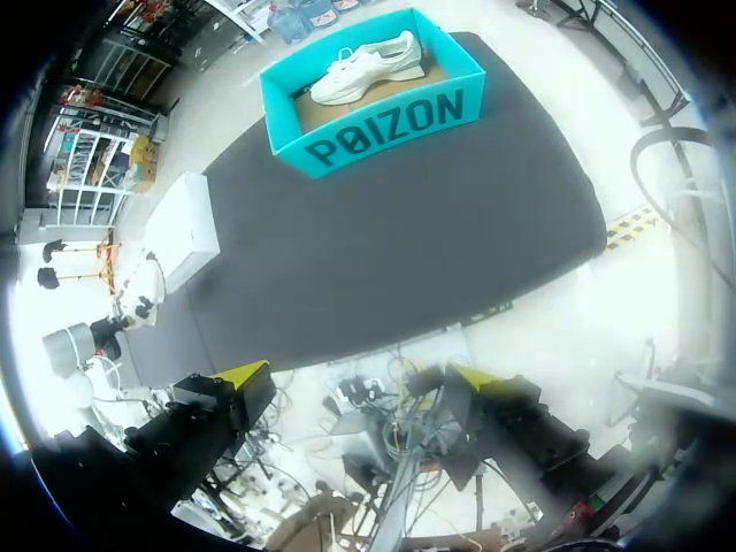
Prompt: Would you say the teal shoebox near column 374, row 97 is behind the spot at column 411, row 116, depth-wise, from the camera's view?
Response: Yes.

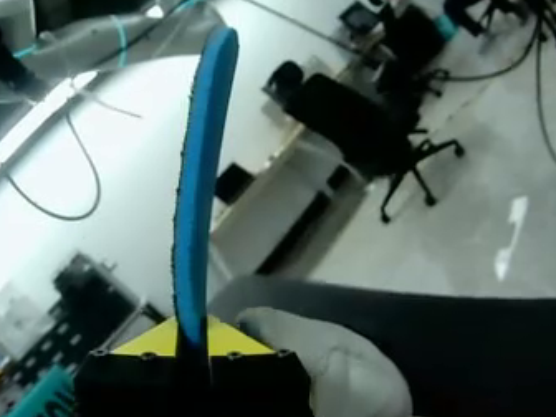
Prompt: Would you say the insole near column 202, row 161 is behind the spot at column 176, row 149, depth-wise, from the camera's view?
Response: No.

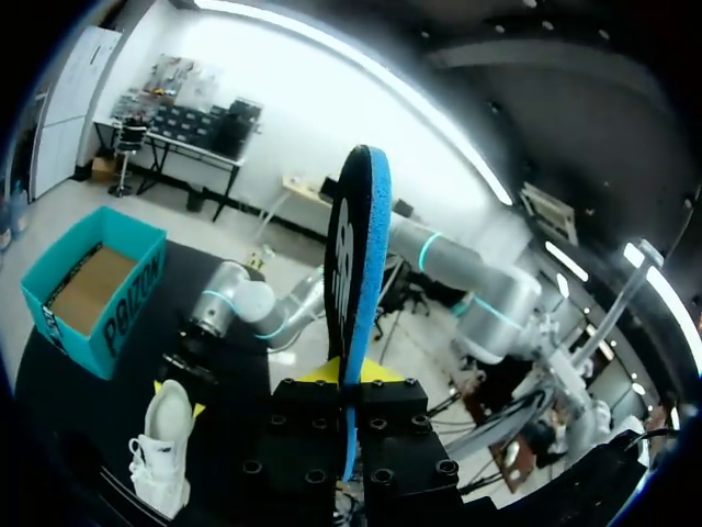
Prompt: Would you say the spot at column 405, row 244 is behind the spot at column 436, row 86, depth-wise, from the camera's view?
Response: No.

